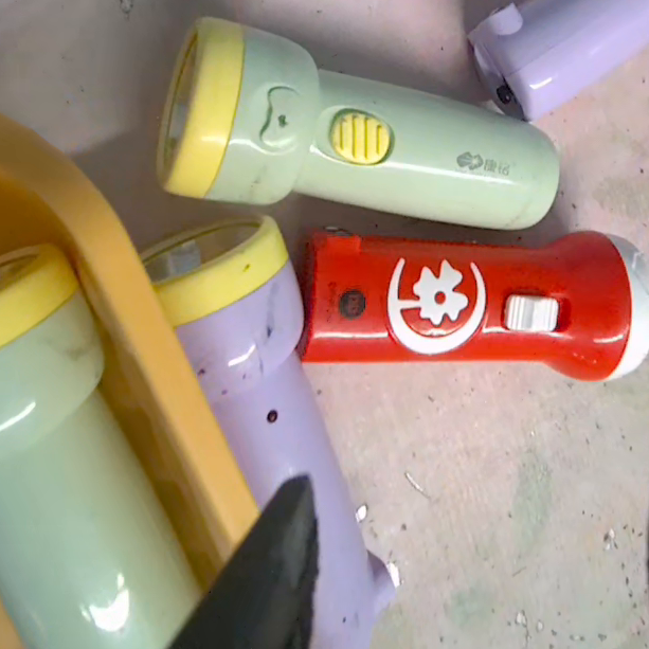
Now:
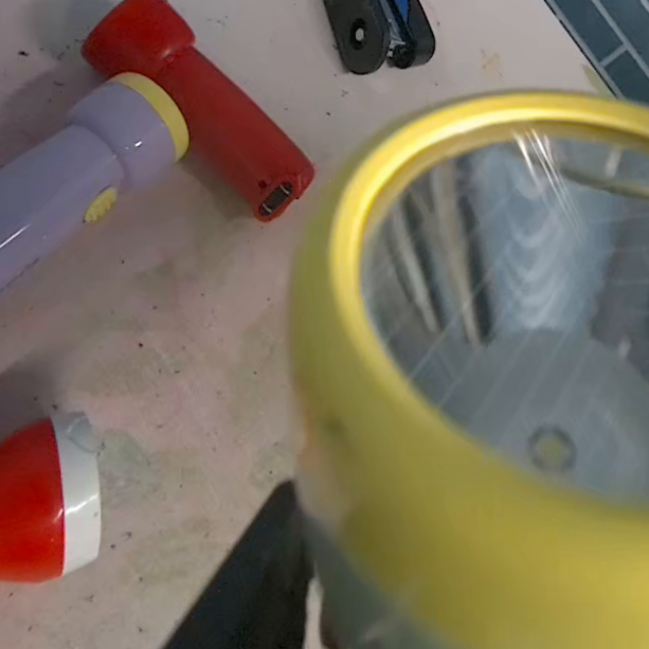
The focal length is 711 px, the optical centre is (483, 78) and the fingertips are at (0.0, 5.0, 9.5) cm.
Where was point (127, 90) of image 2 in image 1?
out of view
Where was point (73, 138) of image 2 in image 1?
out of view
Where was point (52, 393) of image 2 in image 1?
[574, 193]
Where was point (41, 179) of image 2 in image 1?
out of view
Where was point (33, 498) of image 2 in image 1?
[601, 317]
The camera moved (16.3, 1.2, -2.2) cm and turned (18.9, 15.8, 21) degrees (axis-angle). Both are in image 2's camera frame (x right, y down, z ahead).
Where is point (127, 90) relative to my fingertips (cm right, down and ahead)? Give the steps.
Same point in image 1: out of view, so can't triangulate
Depth by eye ≈ 31.1 cm
Right of the camera = (x - centre x) · depth / focal length = (127 - 483) · 31.1 / 711 = -15.6 cm
Down from the camera = (y - centre y) · depth / focal length = (90 - 78) · 31.1 / 711 = 0.5 cm
From the fingertips = (right, down, depth) - fingertips = (-15.6, 0.5, 31.1) - (0.0, 5.0, 9.5) = (-15.6, -4.5, 21.6) cm
Is that point where the fingertips would close? no
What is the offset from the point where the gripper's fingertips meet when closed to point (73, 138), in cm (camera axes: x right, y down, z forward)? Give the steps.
Same point in image 1: out of view, so can't triangulate
Depth by eye ≈ 29.3 cm
Right of the camera ≈ -16.8 cm
Down from the camera ≈ 2.2 cm
From the fingertips = (right, down, depth) - fingertips = (-16.8, 2.2, 29.3) - (0.0, 5.0, 9.5) = (-16.8, -2.8, 19.8) cm
Is that point where the fingertips would close? no
